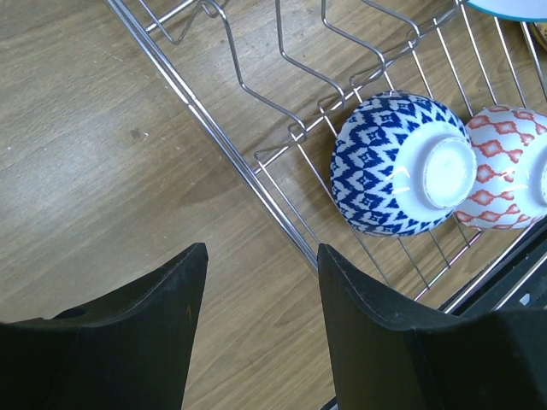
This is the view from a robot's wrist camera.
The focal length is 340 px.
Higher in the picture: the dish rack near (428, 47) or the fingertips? The dish rack near (428, 47)
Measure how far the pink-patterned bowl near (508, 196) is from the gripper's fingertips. 22.6cm
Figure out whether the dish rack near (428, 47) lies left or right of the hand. Right
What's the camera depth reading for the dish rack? 29.4cm
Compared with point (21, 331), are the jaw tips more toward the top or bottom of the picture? Top
